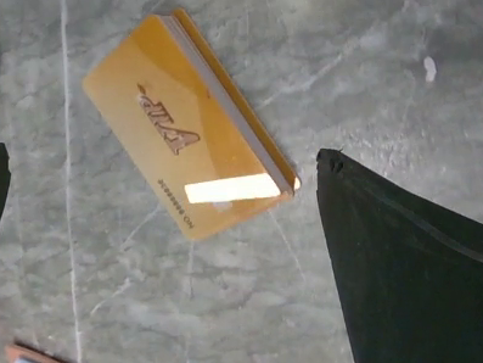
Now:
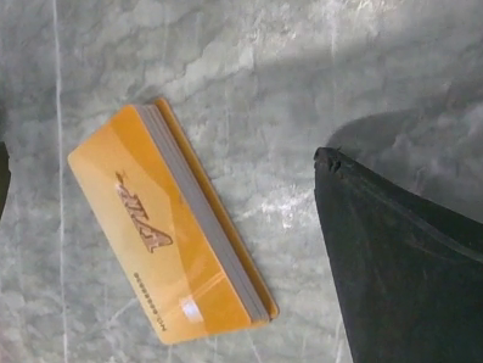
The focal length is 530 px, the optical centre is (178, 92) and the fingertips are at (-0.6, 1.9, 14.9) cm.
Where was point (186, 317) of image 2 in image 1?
[214, 208]
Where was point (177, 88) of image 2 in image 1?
out of view
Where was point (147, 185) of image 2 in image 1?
[172, 89]
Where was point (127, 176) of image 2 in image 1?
[149, 85]
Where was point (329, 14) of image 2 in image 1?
out of view
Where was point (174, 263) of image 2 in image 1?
[202, 158]
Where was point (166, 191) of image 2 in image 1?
[192, 91]
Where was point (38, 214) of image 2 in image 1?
[40, 155]
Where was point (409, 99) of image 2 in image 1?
out of view
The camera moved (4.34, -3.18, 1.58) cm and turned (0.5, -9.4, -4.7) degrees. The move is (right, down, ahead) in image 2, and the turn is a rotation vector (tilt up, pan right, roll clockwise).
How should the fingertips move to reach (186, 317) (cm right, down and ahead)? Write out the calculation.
Match in image 1: (214, 208)
Lens distortion: small
With the camera's turn undone = (214, 208) rotated by (-0.5, 9.4, 4.7) degrees = (293, 222)
Parallax in x = 293 - 186 = 107 px
Pixels from centre = 293 - 178 = 115 px
Depth = (focal length * move right - pixels from centre * move ahead) / parallax = (530 * 4.34 - 115 * 1.58) / 107 = (2300.2 - 181.7) / 107 = 2118.5 / 107 = 19.8 cm
Right of the camera = (x - centre x) * depth / focal length = (186 - 178) * 19.8 / 530 = 0.3 cm
Down from the camera = (y - centre y) * depth / focal length = (317 - 92) * 19.8 / 530 = 8.4 cm
Offset = (right, down, depth) - fingertips = (0.3, 8.4, 19.8) - (-0.6, 1.9, 14.9) = (0.9, 6.5, 4.9) cm
Would the fingertips close on that exact spot? no
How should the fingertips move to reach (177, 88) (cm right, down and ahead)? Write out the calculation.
Match in image 1: out of view, so can't triangulate
Depth ~ 18.4 cm
Right of the camera = (x - centre x) * depth / focal length = (177 - 178) * 18.4 / 530 = 0.0 cm
Down from the camera = (y - centre y) * depth / focal length = (88 - 92) * 18.4 / 530 = -0.1 cm
Offset = (right, down, depth) - fingertips = (0.0, -0.1, 18.4) - (-0.6, 1.9, 14.9) = (0.6, -2.0, 3.5) cm
Would the fingertips close on that exact spot? no
